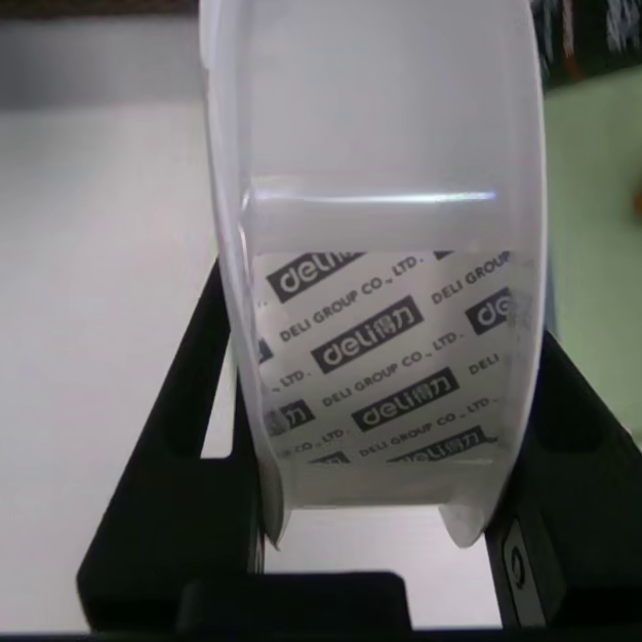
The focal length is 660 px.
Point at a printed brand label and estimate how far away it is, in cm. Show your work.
Pixel: (386, 355)
Edge pixels: (256, 379), (512, 375)
Size in pixels = sqrt((512 - 256)^2 + (379 - 375)^2) = 256 px
Real size ≈ 3.1 cm
Depth = focal length * real size / size in pixels = 660 * 3.1 / 256 = 8.0 cm
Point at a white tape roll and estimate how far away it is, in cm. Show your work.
Pixel: (380, 212)
Edge pixels: (217, 231), (546, 216)
Size in pixels = sqrt((546 - 217)^2 + (231 - 216)^2) = 329 px
Real size ≈ 3.8 cm
Depth = focal length * real size / size in pixels = 660 * 3.8 / 329 = 7.6 cm
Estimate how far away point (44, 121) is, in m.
0.352
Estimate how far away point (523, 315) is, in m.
0.078
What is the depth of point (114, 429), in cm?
35.1
